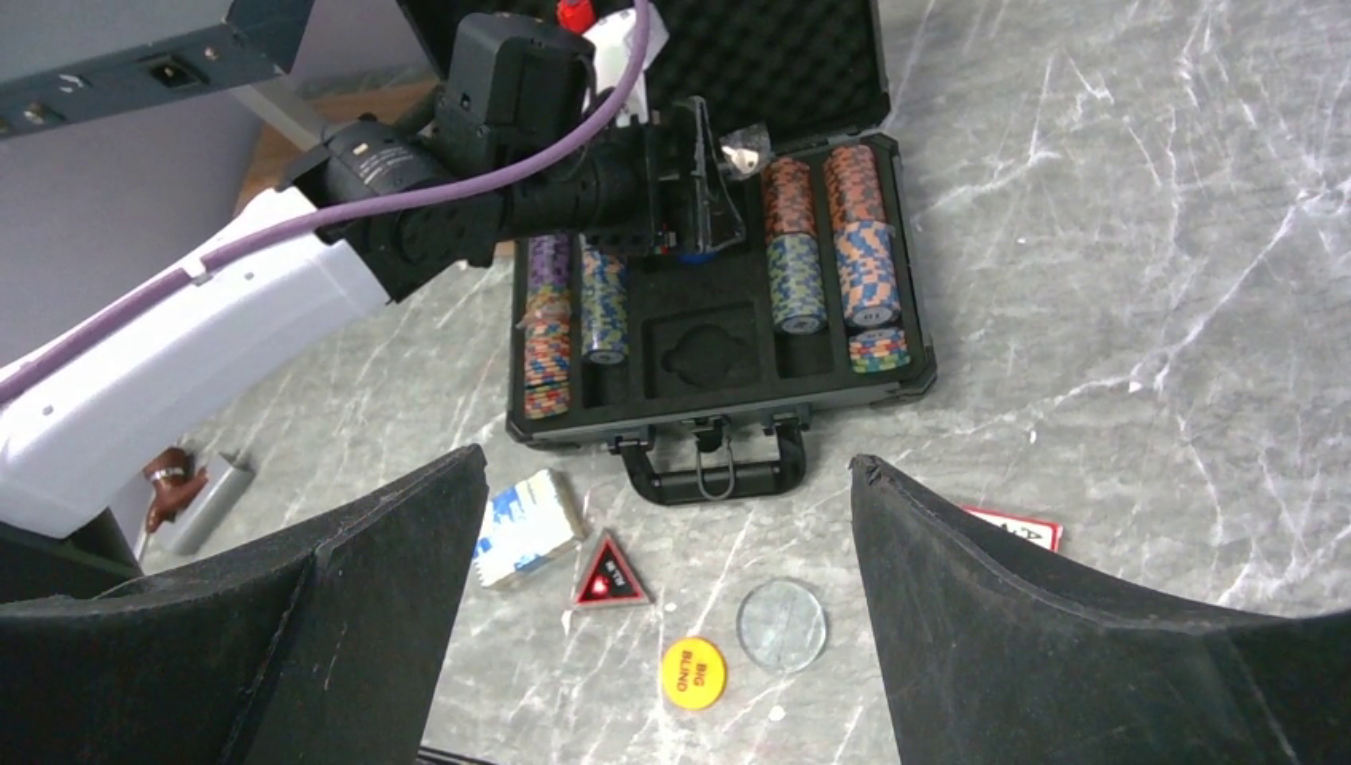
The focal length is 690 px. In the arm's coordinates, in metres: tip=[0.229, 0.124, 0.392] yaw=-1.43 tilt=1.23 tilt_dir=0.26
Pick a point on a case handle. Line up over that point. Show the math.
Case handle: pixel (752, 478)
Going straight down, the gripper lands at: (865, 577)
Error right in the image ≈ -0.074 m
Error up in the image ≈ 0.072 m
Image right, in the arm's axes = (cos(yaw), sin(yaw)) = (cos(-1.43), sin(-1.43)) = (0.140, -0.990)
Image up, in the arm's axes = (-sin(yaw), cos(yaw)) = (0.990, 0.140)
Move = error right × image right + error up × image up = -0.074 × (0.140, -0.990) + 0.072 × (0.990, 0.140) = (0.061, 0.083) m
New position = tip + move = (0.229, 0.124) + (0.061, 0.083) = (0.290, 0.207) m
Length of the move = √(0.061² + 0.083²) = 0.103 m
Lined up before the move (within 0.02 m)? 0.103 ≥ 0.02, so no
